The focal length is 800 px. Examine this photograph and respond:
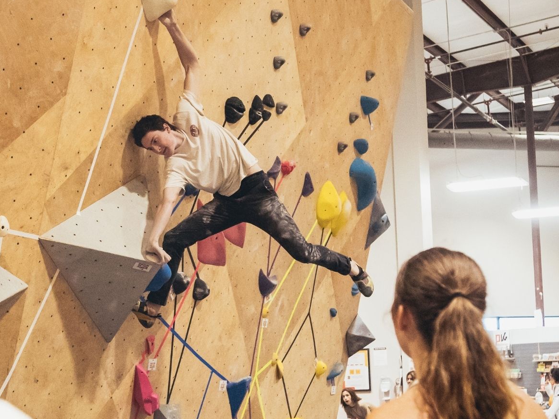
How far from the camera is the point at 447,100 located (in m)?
14.2

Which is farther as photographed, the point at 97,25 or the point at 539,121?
the point at 539,121

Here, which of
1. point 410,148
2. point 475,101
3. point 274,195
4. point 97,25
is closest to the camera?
point 97,25

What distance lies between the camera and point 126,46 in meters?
3.17

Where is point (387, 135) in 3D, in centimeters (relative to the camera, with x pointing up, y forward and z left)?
(51, 554, -74)

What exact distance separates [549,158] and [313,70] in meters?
12.5

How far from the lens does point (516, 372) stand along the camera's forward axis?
10.9 metres

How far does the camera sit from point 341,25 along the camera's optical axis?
477 centimetres

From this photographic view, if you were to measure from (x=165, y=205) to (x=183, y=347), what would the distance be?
886mm

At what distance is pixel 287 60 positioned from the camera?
4.26 m

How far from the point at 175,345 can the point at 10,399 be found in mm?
1008

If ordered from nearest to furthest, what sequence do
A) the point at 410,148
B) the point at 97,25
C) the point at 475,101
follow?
the point at 97,25 → the point at 410,148 → the point at 475,101

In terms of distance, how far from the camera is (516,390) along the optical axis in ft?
5.23

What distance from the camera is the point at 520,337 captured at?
10845 millimetres

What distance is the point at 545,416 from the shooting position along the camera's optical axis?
5.13 feet

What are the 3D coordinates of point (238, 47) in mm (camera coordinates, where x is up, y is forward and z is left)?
(779, 3845, 197)

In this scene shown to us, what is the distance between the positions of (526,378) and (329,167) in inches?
281

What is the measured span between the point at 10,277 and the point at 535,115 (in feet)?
47.1

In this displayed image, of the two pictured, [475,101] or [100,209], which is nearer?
[100,209]

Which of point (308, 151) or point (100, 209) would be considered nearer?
point (100, 209)

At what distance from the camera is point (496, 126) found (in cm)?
1566

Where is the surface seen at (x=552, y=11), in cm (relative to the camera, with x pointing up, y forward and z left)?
(254, 1030, -350)

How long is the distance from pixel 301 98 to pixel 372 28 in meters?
1.01
